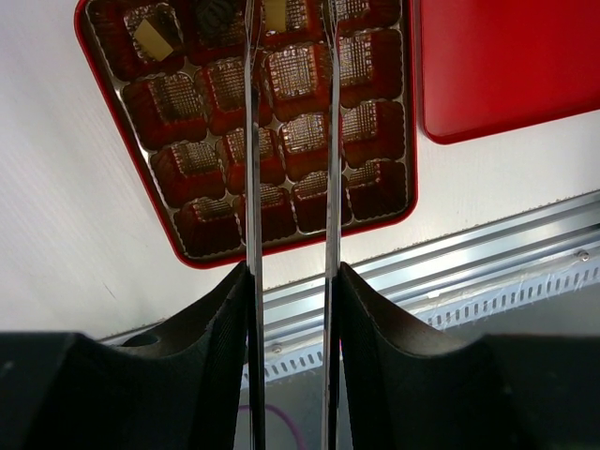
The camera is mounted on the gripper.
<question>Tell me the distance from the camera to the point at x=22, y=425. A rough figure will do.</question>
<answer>Roughly 3 centimetres.</answer>
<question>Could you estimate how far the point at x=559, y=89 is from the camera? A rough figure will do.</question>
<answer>Depth: 30 centimetres.</answer>
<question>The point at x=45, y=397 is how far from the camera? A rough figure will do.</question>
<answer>It's 3 centimetres away.</answer>
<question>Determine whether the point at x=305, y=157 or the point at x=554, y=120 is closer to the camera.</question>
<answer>Pretty sure it's the point at x=305, y=157.</answer>
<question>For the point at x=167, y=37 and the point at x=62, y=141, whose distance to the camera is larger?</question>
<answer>The point at x=62, y=141, by depth.</answer>
